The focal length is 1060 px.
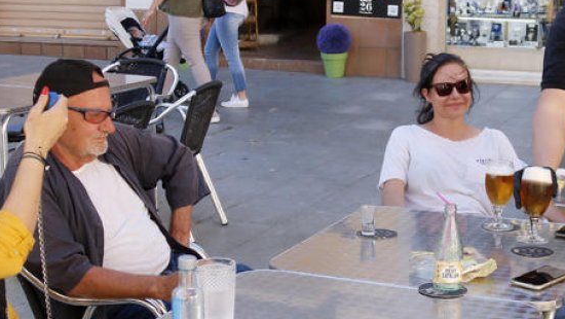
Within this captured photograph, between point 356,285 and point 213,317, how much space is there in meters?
0.45

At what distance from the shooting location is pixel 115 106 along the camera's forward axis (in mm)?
6576

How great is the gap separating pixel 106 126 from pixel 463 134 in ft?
4.42

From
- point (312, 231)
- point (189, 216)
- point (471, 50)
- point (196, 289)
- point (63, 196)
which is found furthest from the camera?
point (471, 50)

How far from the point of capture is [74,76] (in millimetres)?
3308

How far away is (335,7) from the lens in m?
12.8

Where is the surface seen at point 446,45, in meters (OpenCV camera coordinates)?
(1.97, -1.37, 12.59)

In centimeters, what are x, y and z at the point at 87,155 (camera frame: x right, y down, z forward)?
(-60, -1, 333)

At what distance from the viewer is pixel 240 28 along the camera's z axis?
14.4 meters

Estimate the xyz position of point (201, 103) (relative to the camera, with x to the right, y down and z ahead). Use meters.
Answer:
(-0.41, -0.29, 5.46)

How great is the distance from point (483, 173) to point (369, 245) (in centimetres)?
92

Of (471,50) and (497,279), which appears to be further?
(471,50)

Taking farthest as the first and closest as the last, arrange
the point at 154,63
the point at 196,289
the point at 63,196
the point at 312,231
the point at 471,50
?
the point at 471,50, the point at 154,63, the point at 312,231, the point at 63,196, the point at 196,289

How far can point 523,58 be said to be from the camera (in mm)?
12274

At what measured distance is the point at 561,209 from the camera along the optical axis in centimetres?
554

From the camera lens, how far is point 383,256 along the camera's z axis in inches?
116

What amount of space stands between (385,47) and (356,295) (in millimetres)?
10033

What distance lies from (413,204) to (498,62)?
8.87 meters

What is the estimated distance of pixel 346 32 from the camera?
1239cm

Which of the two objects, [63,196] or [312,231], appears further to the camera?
[312,231]

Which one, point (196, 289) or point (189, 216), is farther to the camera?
point (189, 216)

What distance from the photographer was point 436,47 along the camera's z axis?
1244cm

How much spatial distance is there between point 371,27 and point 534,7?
1952mm
